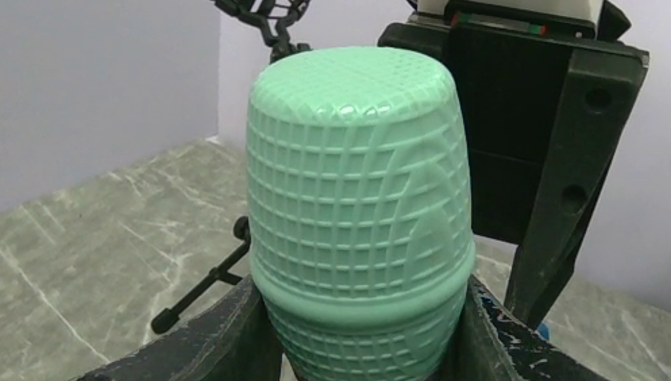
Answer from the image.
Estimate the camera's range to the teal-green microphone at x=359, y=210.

92 mm.

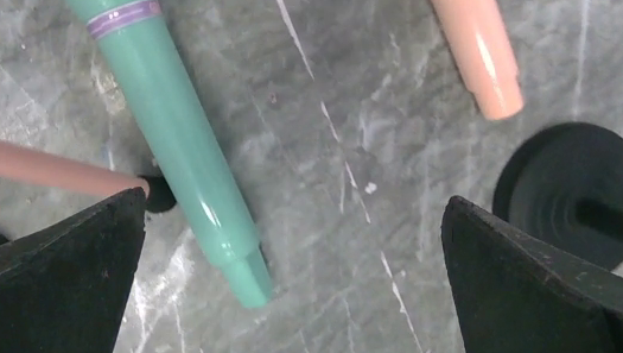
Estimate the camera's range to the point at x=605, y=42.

325 mm.

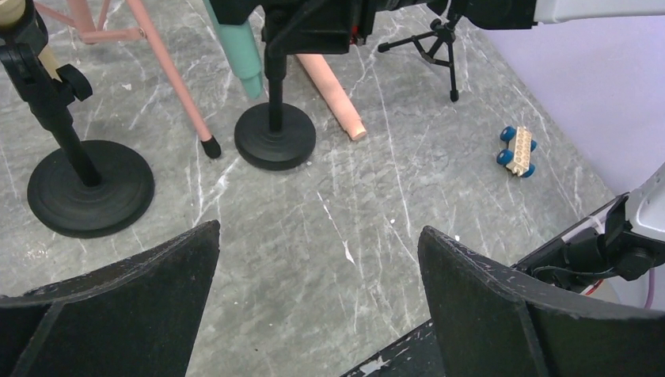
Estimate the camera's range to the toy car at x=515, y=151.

602 mm.

